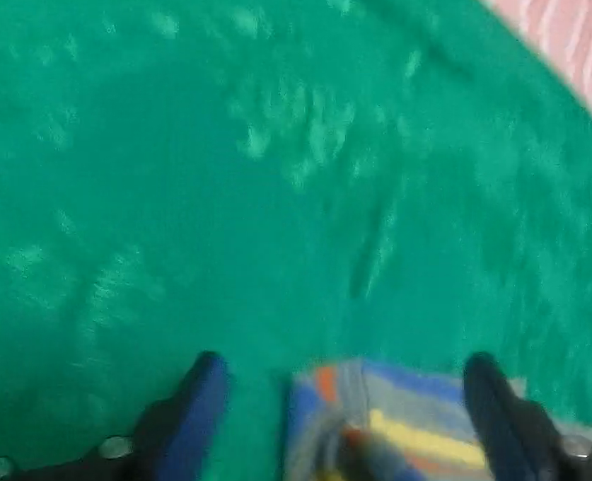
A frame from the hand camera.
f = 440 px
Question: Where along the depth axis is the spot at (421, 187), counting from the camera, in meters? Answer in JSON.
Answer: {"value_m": 0.273}

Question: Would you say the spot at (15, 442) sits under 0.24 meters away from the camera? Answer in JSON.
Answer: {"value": true}

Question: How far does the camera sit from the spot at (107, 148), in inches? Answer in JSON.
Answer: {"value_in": 6.7}

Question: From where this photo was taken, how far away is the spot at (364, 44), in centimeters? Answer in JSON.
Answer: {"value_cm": 31.9}

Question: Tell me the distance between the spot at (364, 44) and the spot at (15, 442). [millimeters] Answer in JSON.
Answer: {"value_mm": 338}

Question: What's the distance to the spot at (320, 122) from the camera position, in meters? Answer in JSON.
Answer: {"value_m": 0.246}

